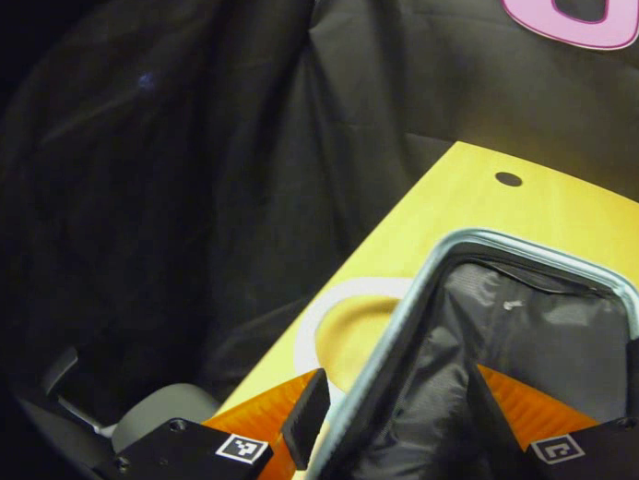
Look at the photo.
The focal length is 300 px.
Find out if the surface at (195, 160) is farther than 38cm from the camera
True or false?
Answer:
true
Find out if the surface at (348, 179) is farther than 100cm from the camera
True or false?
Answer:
false
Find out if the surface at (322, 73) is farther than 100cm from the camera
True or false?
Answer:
false
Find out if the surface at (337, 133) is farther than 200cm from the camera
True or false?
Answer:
false
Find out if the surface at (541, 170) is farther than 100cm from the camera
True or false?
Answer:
false
